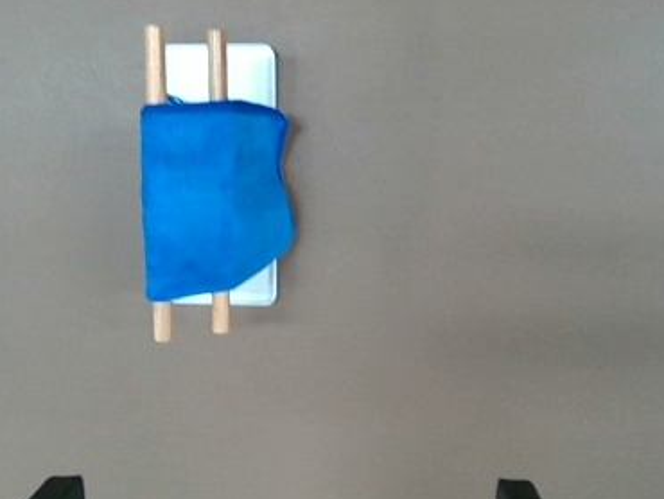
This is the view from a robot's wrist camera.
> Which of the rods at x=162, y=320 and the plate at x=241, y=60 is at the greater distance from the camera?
The plate.
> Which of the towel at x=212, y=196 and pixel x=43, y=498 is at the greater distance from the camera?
The towel at x=212, y=196.
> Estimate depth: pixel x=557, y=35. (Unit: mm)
About 621mm.
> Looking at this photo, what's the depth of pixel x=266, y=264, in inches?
About 23.9in.
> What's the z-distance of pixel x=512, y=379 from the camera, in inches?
About 26.3in.
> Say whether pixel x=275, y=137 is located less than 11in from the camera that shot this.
No.
